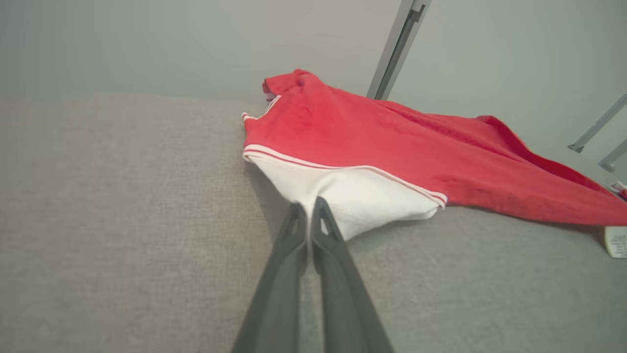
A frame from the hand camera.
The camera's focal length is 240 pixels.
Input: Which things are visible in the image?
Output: Red and white garment, grey fabric surface, gripper fingers, pale background, metal bars
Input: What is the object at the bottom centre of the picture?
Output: A pair of gripper fingers
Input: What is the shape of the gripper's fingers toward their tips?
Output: Narrow and tapered
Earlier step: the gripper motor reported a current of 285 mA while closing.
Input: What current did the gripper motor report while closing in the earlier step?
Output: 285 mA
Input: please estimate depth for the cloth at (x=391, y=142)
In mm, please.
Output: About 255mm from the camera.
